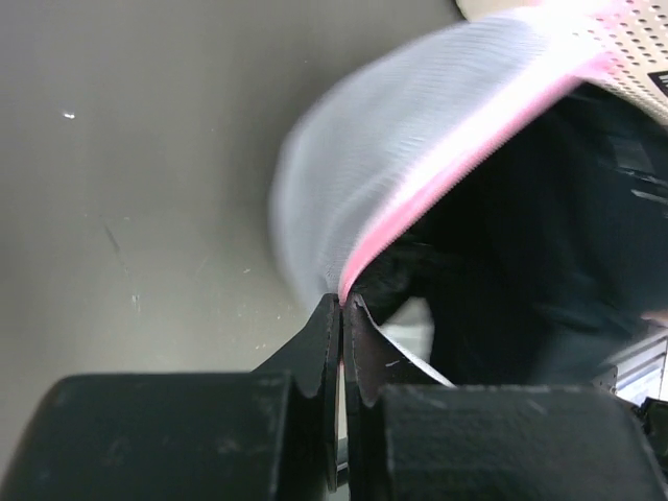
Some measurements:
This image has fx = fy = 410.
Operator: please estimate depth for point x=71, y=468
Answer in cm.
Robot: 3.0
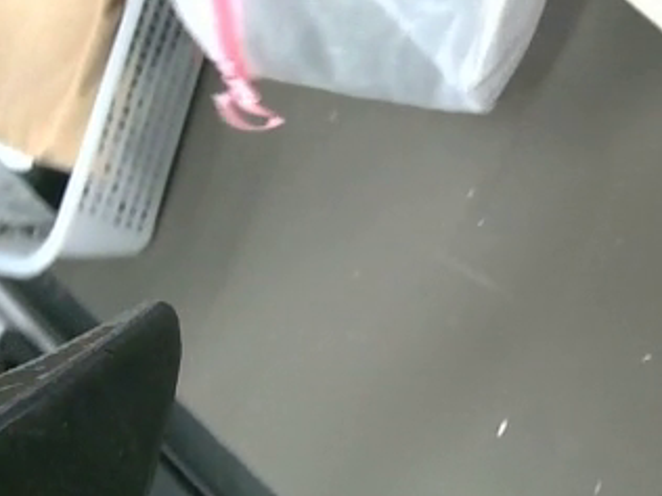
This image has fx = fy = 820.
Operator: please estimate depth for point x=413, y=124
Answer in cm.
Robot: 54.2
